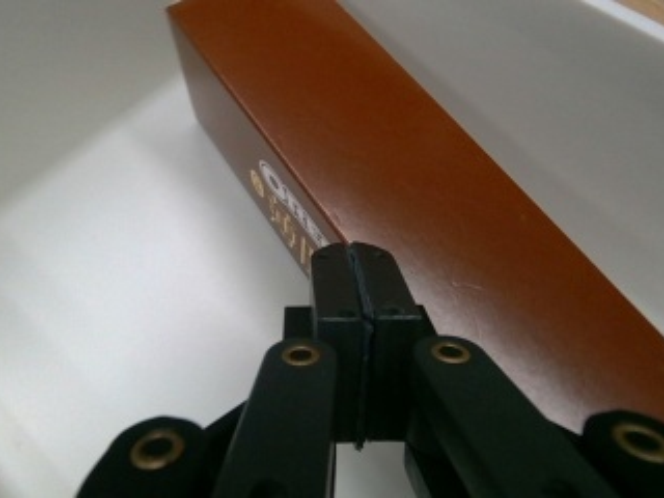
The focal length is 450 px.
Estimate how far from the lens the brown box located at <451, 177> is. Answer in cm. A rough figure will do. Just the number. 11
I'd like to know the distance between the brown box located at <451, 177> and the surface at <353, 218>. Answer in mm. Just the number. 27
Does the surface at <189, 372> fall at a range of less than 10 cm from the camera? no
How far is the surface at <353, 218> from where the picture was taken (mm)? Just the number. 102
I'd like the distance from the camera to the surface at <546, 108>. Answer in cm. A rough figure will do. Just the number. 14
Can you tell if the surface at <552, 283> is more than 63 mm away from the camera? yes
